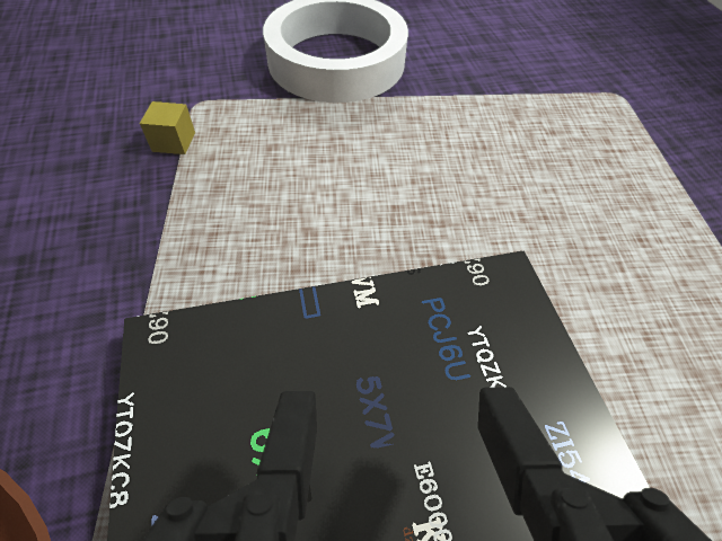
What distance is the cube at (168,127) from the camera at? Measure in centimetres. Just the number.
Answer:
26.1
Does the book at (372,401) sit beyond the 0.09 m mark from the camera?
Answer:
yes
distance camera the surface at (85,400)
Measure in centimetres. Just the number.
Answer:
19.2
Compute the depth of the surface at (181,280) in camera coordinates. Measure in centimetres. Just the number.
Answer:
22.5
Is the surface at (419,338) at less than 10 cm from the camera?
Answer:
no
